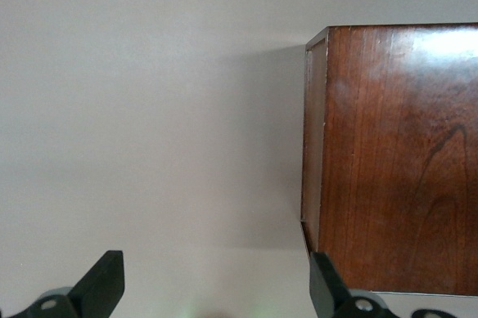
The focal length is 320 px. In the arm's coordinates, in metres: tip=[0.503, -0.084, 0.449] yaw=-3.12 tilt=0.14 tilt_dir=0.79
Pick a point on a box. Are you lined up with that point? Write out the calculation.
Box: at (406, 154)
Where the gripper would land: (254, 138)
Error right in the picture ≈ 0.193 m
Error up in the picture ≈ 0.009 m (as if seen from straight overhead; perspective puts the point's pixel below the landing spot)
Picture right, in the arm's axes = (cos(yaw), sin(yaw)) = (cos(-3.12), sin(-3.12)) = (-1.000, -0.022)
Picture up, in the arm's axes = (-sin(yaw), cos(yaw)) = (0.022, -1.000)
Move = error right * picture right + error up * picture up = 0.193 * (-1.000, -0.022) + 0.009 * (0.022, -1.000) = (-0.193, -0.013) m
Goal = tip + move = (0.503, -0.084) + (-0.193, -0.013) = (0.310, -0.097) m
Distance to move = sqrt((-0.193)^2 + (-0.013)^2) = 0.193 m
Lined up (within 0.02 m)? 0.193 >= 0.02, so no
